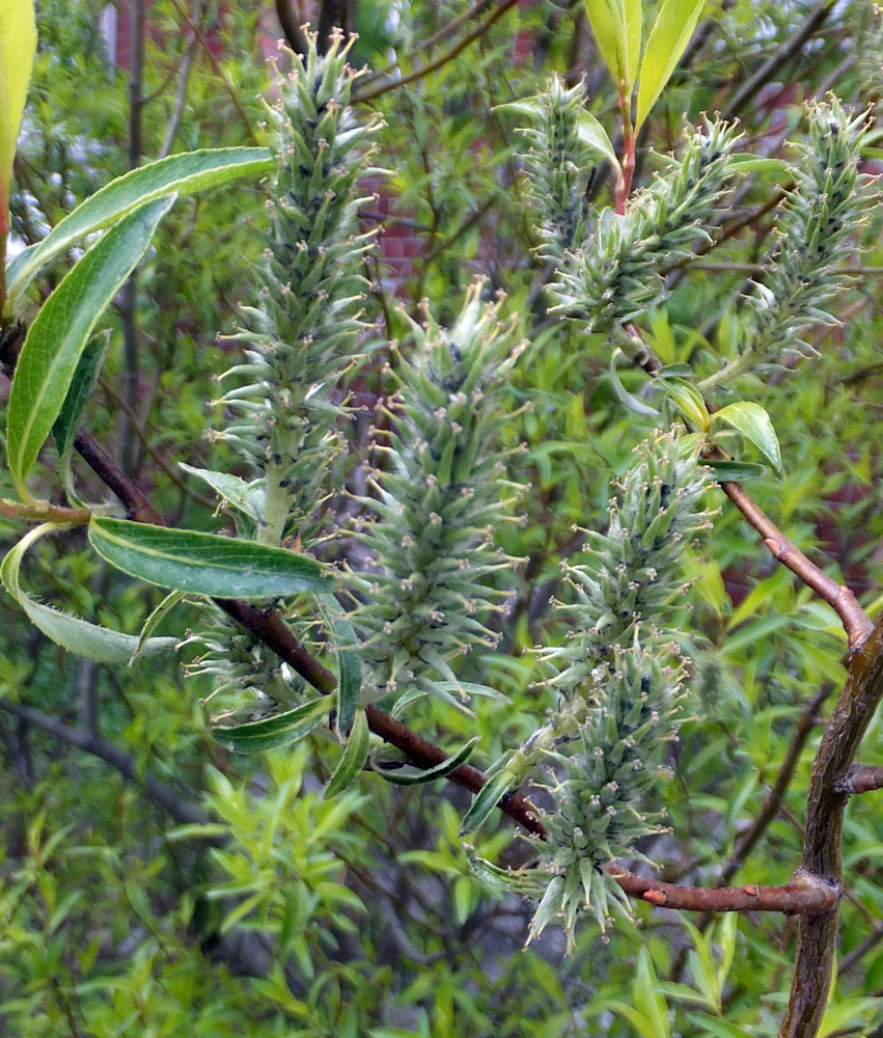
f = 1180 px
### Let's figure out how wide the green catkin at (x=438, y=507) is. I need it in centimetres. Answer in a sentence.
The width across the green catkin at (x=438, y=507) works out to 1.7 cm.

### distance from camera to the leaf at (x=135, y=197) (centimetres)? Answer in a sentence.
The z-distance from the camera to the leaf at (x=135, y=197) is 15.5 cm.

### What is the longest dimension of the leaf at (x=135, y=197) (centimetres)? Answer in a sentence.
The object referred to as the leaf at (x=135, y=197) is roughly 3.8 cm long.

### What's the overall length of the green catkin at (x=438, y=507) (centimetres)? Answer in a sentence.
The true length of the green catkin at (x=438, y=507), not its pixel size, is 4.8 cm.

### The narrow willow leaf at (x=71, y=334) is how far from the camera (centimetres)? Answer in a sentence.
In this image, the depth of the narrow willow leaf at (x=71, y=334) is roughly 14.4 cm.

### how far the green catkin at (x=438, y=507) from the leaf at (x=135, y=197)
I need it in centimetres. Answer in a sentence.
The direct distance between the green catkin at (x=438, y=507) and the leaf at (x=135, y=197) works out to 6.0 cm.

